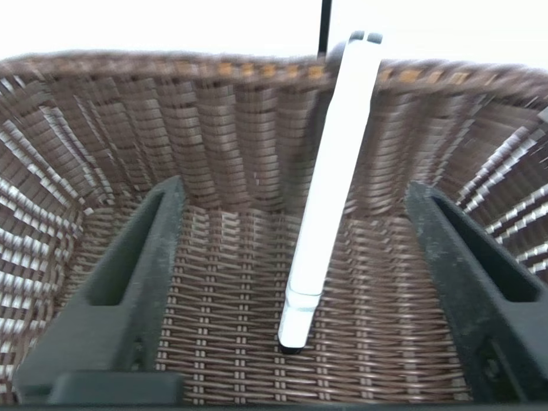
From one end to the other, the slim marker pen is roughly 6.1 inches.
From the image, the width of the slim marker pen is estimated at 0.6 inches.
